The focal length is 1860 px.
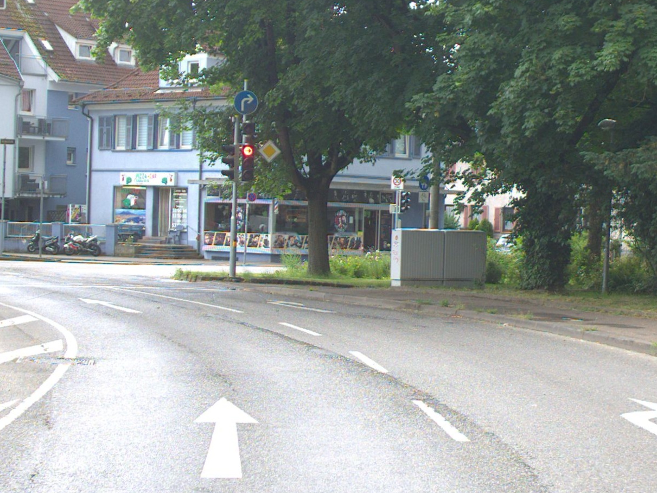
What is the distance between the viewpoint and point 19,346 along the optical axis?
2164 cm

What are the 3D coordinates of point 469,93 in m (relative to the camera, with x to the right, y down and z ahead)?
(2.29, -2.48, 30.24)

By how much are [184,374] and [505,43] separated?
13246 mm

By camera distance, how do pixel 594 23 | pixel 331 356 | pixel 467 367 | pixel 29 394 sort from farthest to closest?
pixel 594 23
pixel 331 356
pixel 467 367
pixel 29 394

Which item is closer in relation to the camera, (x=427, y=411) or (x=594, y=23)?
(x=427, y=411)

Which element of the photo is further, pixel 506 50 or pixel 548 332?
pixel 506 50

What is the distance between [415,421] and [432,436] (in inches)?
38.6

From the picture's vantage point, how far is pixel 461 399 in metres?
16.1

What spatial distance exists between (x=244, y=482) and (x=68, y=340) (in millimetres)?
12496

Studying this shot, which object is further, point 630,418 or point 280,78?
point 280,78

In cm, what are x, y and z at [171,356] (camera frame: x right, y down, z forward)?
(-172, 120, 2035)

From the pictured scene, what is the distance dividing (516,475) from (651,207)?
19.4 metres

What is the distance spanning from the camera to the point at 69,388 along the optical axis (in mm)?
16492

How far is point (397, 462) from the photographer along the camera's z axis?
467 inches

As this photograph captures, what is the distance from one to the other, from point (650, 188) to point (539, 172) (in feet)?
21.0

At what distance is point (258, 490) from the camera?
10529 millimetres

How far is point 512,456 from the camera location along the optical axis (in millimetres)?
12268

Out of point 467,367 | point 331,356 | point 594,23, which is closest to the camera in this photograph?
point 467,367

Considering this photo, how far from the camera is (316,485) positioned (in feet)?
35.8

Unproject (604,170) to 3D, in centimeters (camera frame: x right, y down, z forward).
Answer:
(462, -126, 3107)

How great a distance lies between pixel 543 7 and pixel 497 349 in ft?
30.3

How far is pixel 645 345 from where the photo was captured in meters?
22.0

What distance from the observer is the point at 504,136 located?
103 feet
